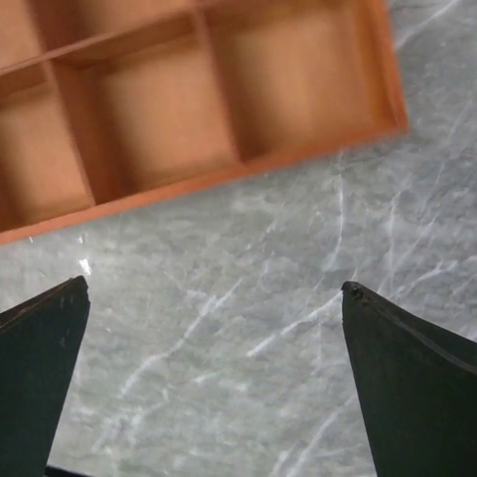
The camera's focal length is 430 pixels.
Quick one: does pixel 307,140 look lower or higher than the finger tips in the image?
In the image, pixel 307,140 appears higher than the finger tips.
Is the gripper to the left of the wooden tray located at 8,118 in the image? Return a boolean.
false
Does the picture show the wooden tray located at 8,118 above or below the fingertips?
In the picture, the wooden tray located at 8,118 is above the fingertips.
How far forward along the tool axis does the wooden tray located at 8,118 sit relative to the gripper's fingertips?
The forward offset of the wooden tray located at 8,118 from the gripper's fingertips along the gripper's axis is 15.9 cm.
